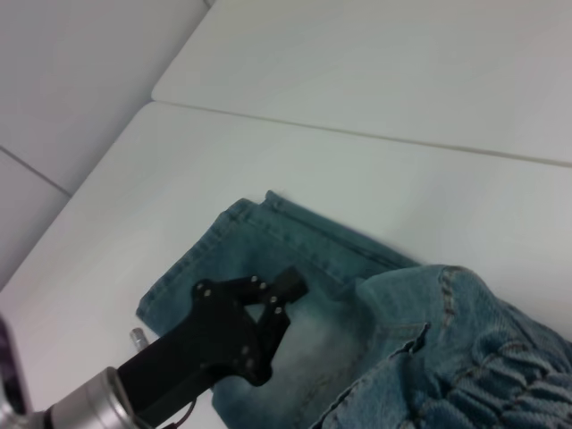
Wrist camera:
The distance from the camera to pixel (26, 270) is 78.1 centimetres.
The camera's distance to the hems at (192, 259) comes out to 59.0 centimetres.
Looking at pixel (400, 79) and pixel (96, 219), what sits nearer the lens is pixel (400, 79).
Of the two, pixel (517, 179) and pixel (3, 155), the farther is pixel (3, 155).
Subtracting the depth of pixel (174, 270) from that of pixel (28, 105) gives 17.5 centimetres.
